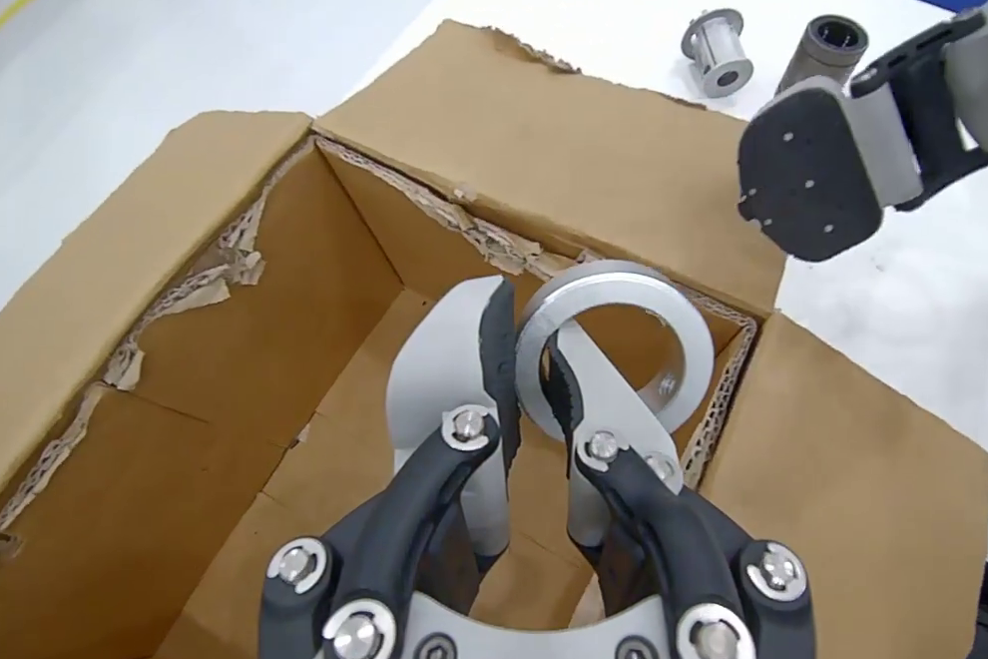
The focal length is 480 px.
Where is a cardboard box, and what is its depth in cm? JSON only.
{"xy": [171, 407], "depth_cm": 22.7}
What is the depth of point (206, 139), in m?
0.26
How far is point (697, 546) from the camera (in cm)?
7.2
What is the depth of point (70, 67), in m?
1.54
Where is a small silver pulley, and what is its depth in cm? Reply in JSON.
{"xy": [712, 41], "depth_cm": 42.3}
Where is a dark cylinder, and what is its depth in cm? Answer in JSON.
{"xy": [831, 45], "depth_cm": 39.6}
